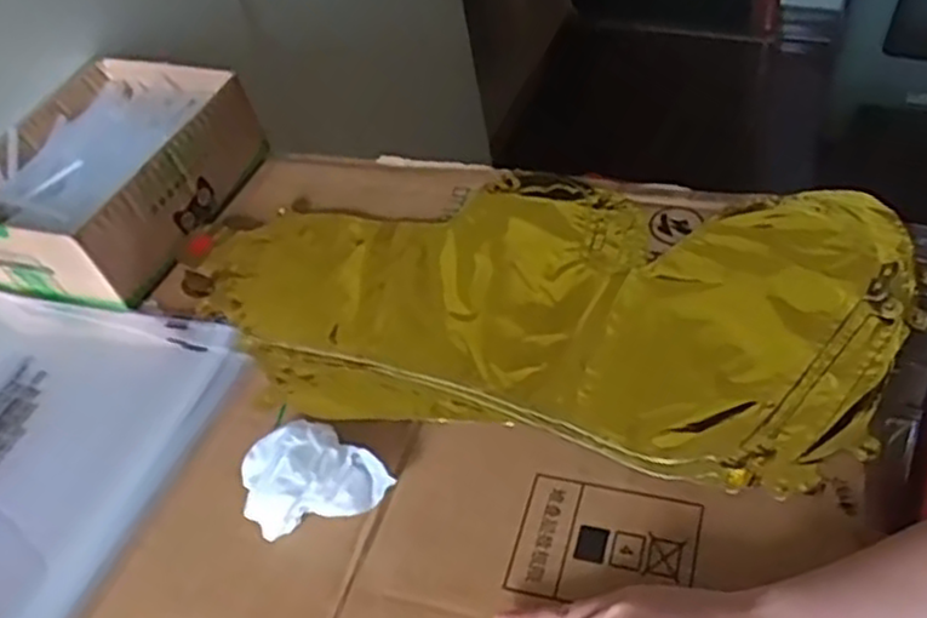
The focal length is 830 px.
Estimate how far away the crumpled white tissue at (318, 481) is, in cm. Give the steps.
Opposite edges: (242, 512), (387, 467)
Real span ≈ 8.0 cm
Apparent span = √((387 − 242)² + (512 − 467)²) = 152 px
Distance from the camera = focal length × real span / apparent span = 830 × 8.0 / 152 = 43.7 cm
